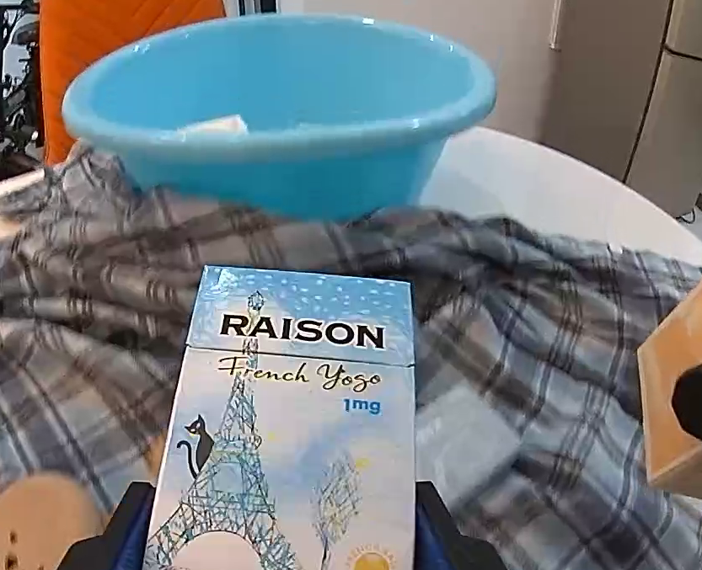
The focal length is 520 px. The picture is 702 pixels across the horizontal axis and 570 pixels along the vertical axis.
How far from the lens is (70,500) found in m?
0.181

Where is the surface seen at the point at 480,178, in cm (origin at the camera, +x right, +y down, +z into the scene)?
(12.0, -10.0, 46.2)

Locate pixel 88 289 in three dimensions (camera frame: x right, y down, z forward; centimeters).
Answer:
(-15.3, -0.1, 27.8)

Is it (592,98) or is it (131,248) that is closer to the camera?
(131,248)

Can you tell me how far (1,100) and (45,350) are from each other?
1.453 metres

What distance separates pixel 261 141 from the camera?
235 mm

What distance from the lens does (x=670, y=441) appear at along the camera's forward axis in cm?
12.3

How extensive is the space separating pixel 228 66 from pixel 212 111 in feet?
0.152

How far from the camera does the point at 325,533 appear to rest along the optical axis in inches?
3.75

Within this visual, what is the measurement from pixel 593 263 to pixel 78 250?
343 millimetres

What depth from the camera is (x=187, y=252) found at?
0.889 ft

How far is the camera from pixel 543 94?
1840 millimetres

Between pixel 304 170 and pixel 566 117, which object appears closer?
pixel 304 170

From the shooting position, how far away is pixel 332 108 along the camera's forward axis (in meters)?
0.482

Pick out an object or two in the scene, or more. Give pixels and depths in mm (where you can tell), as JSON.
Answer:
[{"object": "grey box", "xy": [467, 447], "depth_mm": 227}, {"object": "blue RAISON cigarette pack", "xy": [292, 455], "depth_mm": 105}, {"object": "round tan puff case", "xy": [27, 532], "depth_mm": 174}, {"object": "blue basin", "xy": [283, 119]}]

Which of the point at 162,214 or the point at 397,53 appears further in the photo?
the point at 397,53

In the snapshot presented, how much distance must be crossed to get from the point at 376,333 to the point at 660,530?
0.204m

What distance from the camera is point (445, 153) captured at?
49.2cm
